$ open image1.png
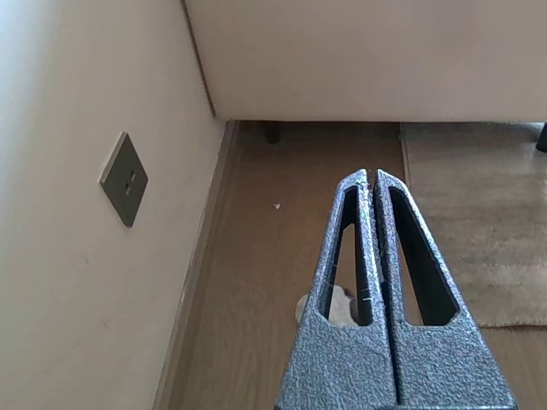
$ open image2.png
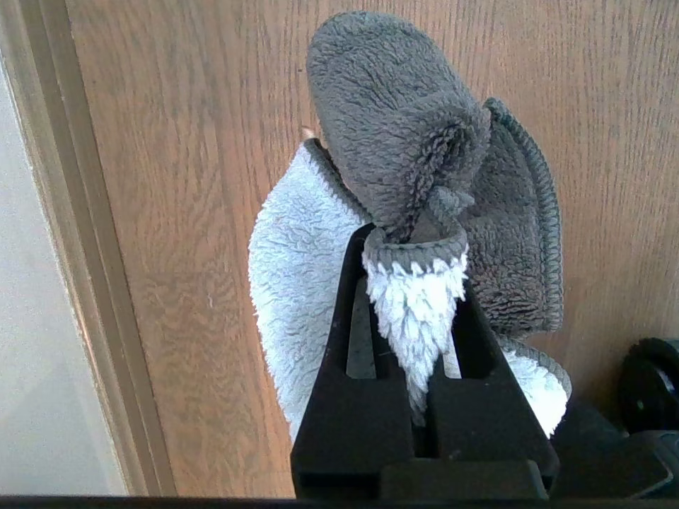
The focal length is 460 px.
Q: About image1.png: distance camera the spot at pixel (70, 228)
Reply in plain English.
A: Seen from the camera, the spot at pixel (70, 228) lies at a depth of 0.470 m.
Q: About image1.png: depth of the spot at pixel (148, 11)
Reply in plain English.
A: The depth at the spot at pixel (148, 11) is 0.644 m.
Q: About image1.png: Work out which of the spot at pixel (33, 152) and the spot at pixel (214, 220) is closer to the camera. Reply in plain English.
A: The nearer to the camera, of the spot at pixel (33, 152) and the spot at pixel (214, 220), is the spot at pixel (33, 152).
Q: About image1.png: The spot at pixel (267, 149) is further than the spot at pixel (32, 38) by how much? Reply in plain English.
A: Seen from the camera, the spot at pixel (267, 149) lies further off than the spot at pixel (32, 38) by about 0.695 m.
